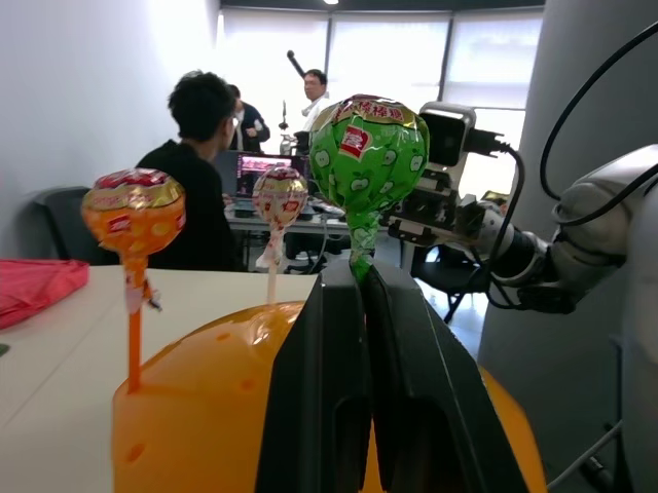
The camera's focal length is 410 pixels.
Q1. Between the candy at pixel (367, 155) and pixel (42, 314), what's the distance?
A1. Approximately 71.4 centimetres

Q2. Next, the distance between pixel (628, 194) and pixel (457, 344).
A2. Approximately 35.1 centimetres

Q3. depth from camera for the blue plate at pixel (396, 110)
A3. Not in frame

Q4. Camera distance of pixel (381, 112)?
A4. Approximately 10.1 centimetres

